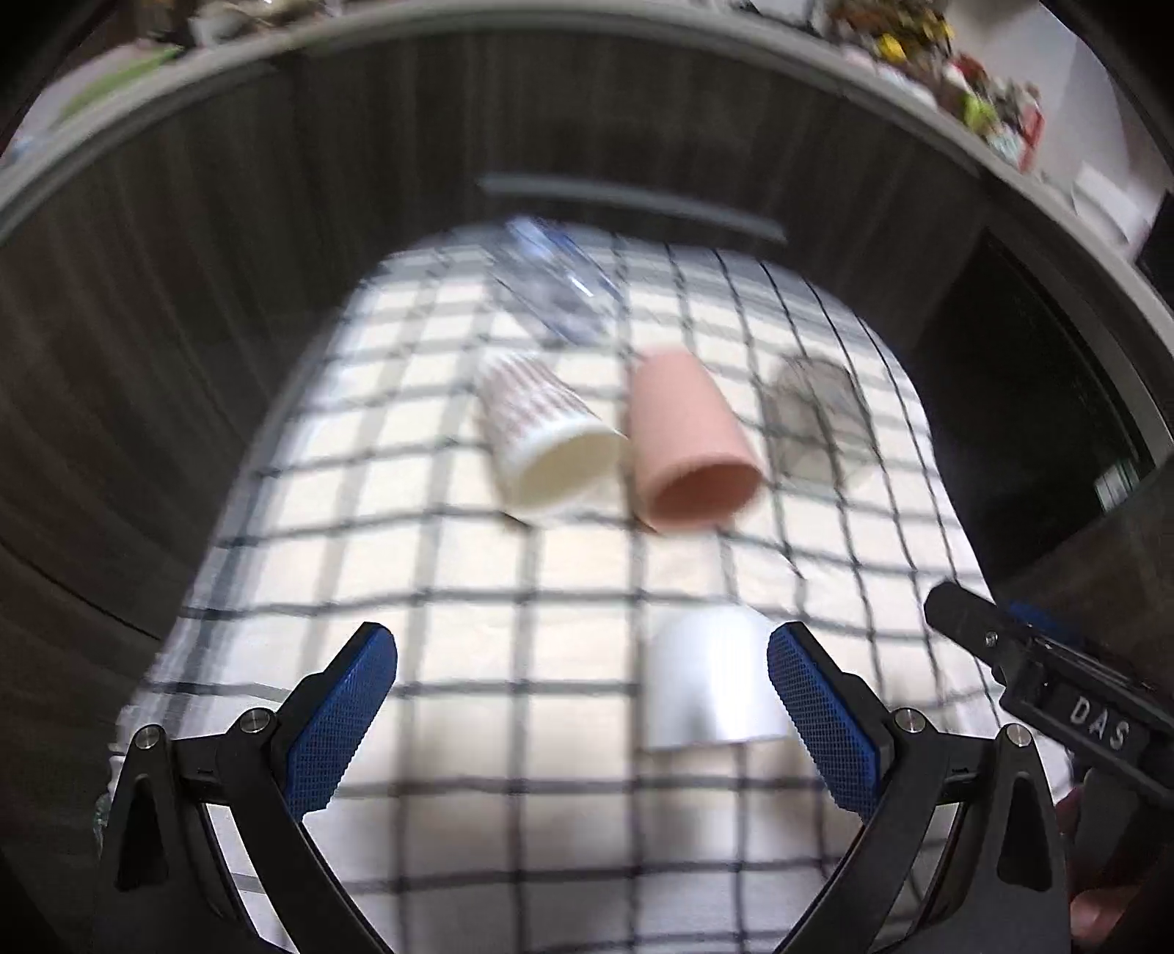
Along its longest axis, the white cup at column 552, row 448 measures 9.5cm.
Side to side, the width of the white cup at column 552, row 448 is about 6.1cm.
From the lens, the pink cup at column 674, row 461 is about 22.9cm away.
